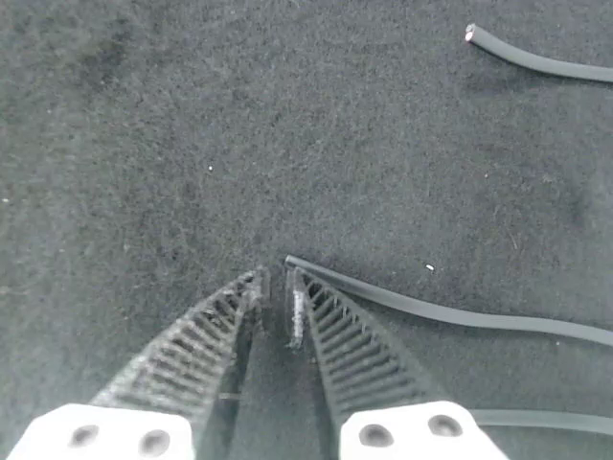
Weighing pixel (548, 166) against pixel (146, 178) for camera distance, the nearer is pixel (146, 178).
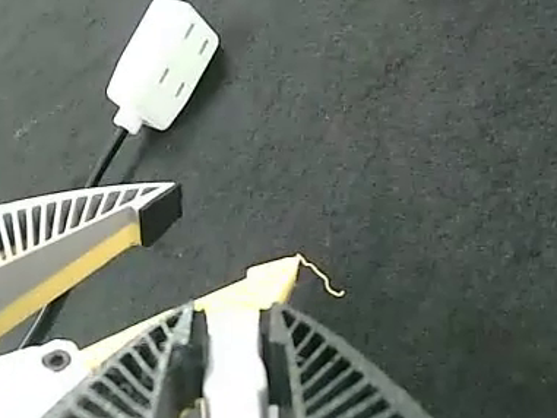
Weighing pixel (360, 361) against pixel (56, 51) for camera distance, the nearer is pixel (360, 361).
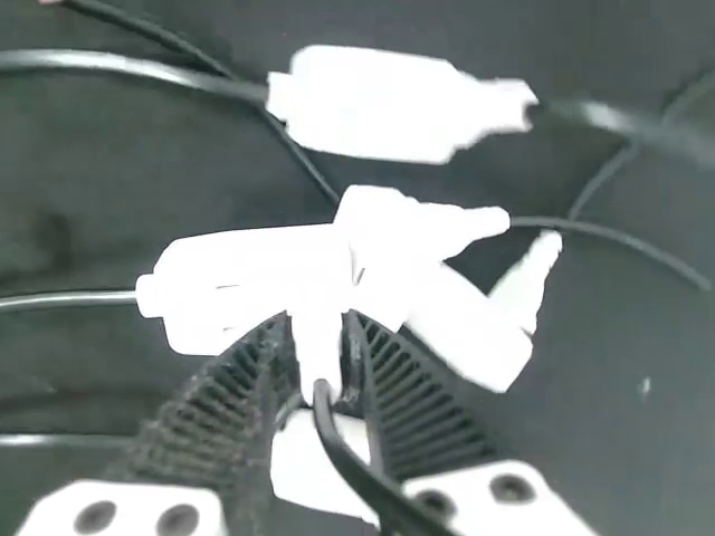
Weighing pixel (134, 26) against pixel (612, 482) for camera distance, the nearer is pixel (134, 26).
